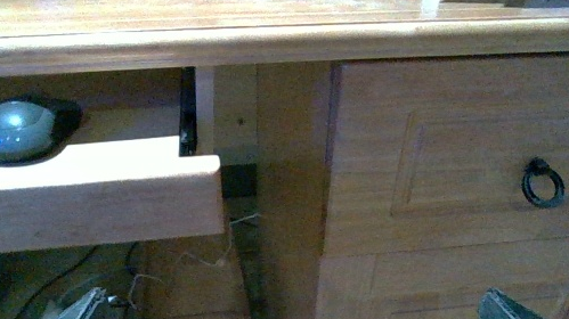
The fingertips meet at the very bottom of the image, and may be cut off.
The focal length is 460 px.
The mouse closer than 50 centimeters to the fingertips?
Yep.
